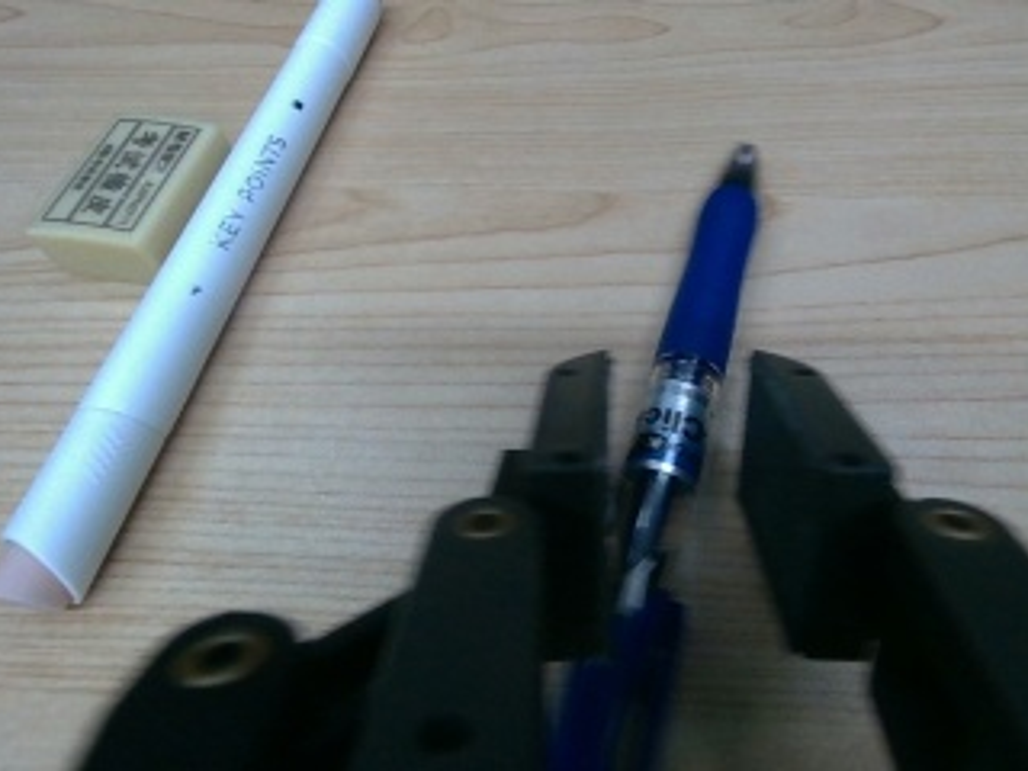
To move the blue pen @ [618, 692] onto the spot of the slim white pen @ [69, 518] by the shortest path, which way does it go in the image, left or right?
Left.
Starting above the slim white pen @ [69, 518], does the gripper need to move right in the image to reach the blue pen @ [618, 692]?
Yes.
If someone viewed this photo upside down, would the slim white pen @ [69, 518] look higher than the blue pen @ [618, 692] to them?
No.
